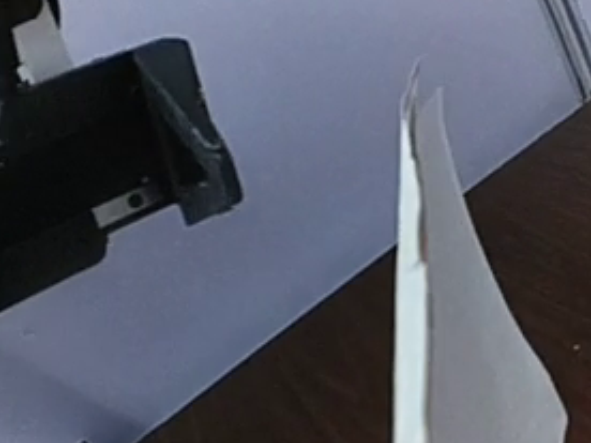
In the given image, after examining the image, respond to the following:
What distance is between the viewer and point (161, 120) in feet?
0.796

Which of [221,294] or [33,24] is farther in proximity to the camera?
[221,294]

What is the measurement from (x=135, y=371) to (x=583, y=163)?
0.504m

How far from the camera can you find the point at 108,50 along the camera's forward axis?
0.649m

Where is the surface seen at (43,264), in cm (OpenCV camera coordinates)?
(-9.1, 1.4, 25.2)

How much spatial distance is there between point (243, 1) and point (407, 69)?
0.638 feet

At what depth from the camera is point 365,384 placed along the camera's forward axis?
1.925 feet

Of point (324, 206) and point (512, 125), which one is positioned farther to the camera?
point (512, 125)

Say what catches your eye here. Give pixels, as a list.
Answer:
- letter (459, 422)

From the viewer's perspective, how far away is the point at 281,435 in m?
0.592

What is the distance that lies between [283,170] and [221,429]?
26.5 centimetres

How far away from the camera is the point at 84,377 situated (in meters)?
0.723

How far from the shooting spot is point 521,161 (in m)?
0.741

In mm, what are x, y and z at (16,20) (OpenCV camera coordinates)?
(-94, -67, 225)

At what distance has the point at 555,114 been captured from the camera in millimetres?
838

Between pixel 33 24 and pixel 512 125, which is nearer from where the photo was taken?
pixel 33 24

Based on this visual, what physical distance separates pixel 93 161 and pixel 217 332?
1.733 ft

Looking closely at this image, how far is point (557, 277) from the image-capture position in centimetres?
56.4
